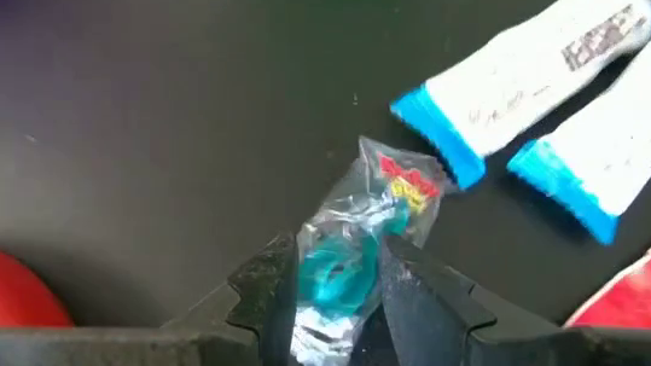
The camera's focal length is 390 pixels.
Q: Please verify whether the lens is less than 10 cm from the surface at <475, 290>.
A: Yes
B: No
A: A
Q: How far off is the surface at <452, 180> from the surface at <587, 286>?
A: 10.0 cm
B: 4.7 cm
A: B
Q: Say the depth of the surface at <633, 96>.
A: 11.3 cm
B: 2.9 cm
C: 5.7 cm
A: A
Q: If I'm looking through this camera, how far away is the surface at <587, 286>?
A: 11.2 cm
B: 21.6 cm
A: A
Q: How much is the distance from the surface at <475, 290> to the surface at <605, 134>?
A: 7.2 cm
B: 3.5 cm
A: A
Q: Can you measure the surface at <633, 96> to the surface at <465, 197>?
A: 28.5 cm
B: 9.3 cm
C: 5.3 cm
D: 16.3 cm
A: C
